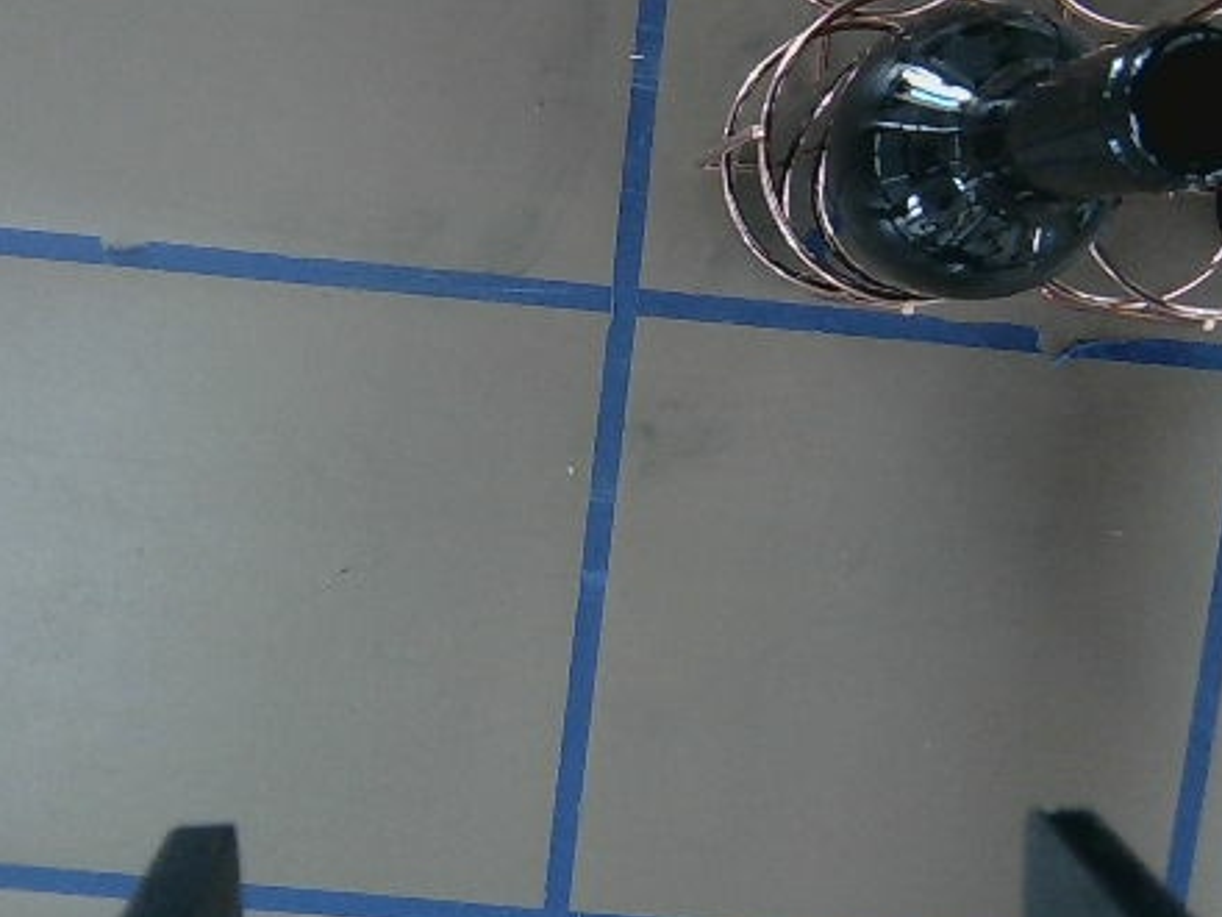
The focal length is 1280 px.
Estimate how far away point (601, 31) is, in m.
0.459
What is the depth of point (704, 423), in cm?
47.3
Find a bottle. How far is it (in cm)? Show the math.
Location: (981, 140)
Endpoints: (966, 5), (1094, 232)
Size in the image = √((1094 - 966)² + (232 - 5)²) = 261 px
Actual size ≈ 6.2 cm
Distance from the camera = focal length × actual size / size in the image = 1280 × 6.2 / 261 = 30.4 cm
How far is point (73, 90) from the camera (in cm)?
45.7
